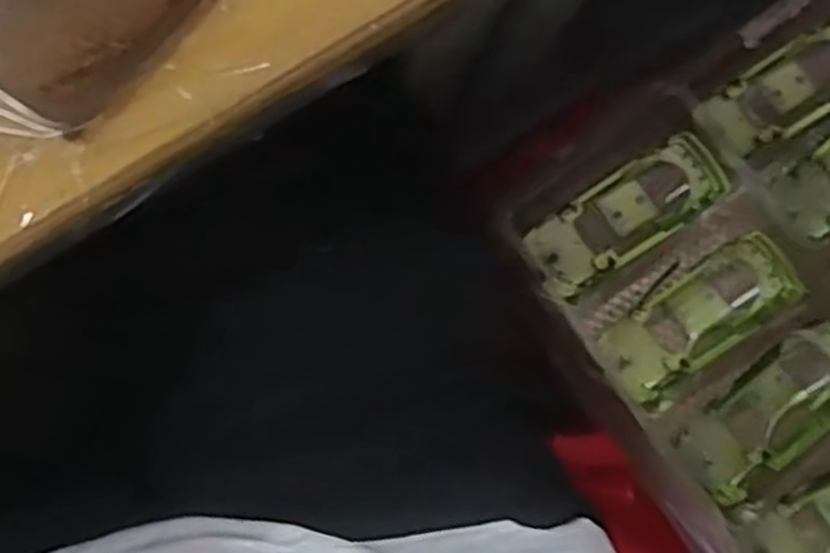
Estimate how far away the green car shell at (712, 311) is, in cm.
56.1
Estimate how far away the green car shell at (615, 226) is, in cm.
57.2
